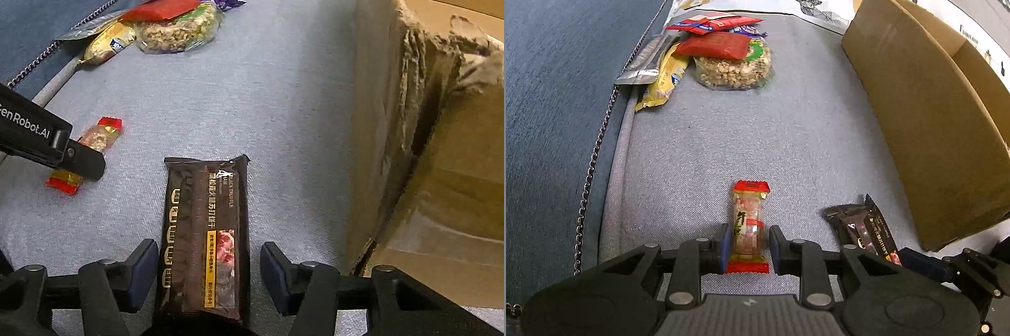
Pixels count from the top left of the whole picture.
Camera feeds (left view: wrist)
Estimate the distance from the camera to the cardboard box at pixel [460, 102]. Maybe 6.0 centimetres.
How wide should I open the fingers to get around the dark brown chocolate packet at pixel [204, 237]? 3.7 centimetres
